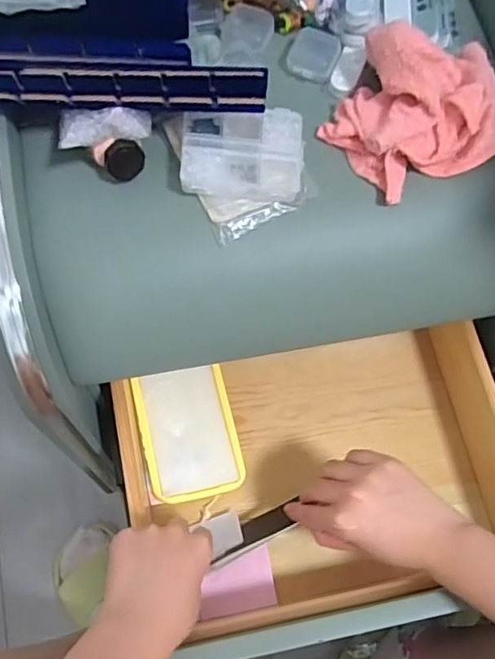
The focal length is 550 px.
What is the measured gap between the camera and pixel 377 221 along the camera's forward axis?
0.427 meters

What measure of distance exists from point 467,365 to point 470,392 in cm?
2.6

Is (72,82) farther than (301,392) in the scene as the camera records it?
No

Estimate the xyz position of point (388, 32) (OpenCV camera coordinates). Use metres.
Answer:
(0.092, -0.188, 0.403)

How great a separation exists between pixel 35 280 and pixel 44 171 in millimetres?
78

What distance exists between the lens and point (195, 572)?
14.13 inches

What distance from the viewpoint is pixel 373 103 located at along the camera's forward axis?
427 millimetres

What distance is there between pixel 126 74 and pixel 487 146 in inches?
9.70

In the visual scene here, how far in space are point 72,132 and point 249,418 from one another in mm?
279

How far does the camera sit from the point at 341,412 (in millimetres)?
534

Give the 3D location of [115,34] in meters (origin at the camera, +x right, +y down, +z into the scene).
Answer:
(-0.086, -0.185, 0.396)

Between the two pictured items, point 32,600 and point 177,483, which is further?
point 32,600

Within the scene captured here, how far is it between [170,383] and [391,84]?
0.976 feet

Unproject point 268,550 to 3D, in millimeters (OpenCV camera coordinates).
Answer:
(19, 199, 463)

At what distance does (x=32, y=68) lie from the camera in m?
0.375

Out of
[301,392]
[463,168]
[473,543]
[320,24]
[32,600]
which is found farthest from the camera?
[32,600]

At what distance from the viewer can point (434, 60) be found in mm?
408

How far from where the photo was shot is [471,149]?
0.414 meters

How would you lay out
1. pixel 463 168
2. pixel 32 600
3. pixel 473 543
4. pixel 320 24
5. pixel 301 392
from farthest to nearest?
pixel 32 600 > pixel 301 392 > pixel 320 24 > pixel 463 168 > pixel 473 543

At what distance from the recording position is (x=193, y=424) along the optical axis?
1.665ft

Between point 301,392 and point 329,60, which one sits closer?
point 329,60

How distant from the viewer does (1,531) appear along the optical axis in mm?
725

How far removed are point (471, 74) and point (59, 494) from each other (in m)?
0.684
